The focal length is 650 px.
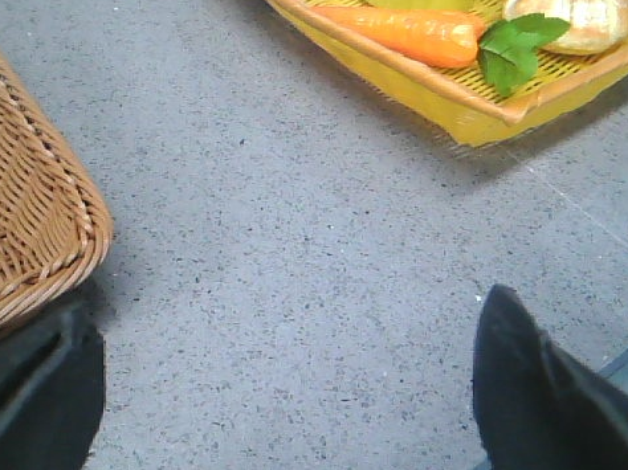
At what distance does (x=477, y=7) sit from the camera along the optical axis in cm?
56.3

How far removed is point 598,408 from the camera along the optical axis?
80 millimetres

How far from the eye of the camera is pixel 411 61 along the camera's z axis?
1.249 feet

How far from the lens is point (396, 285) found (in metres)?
0.36

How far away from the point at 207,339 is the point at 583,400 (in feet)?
0.87

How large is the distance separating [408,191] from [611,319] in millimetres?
136

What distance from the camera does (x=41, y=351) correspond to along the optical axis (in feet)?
0.30

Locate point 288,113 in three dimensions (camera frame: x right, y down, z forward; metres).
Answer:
(-0.018, -0.086, 0.455)

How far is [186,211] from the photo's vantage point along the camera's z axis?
15.23 inches

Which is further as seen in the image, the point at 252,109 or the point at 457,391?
the point at 252,109

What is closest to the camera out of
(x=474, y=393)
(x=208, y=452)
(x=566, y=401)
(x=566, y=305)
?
(x=566, y=401)

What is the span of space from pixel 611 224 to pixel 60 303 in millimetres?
328

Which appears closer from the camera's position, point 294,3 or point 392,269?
point 392,269

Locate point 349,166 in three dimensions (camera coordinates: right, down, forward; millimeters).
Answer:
(23, -45, 425)

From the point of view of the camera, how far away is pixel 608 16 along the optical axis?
1.552 feet

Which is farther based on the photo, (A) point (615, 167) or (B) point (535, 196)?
(A) point (615, 167)

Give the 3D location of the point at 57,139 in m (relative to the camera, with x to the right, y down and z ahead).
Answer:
(-0.127, -0.047, 0.320)

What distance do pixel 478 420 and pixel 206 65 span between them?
419 millimetres

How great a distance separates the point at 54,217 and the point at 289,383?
0.14m

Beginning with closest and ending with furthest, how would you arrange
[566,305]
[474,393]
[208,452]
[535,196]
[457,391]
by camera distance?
[474,393] → [208,452] → [457,391] → [566,305] → [535,196]

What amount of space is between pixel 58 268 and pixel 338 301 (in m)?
0.15

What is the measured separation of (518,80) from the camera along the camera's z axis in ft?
1.44

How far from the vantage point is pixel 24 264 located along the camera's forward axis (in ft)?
1.11
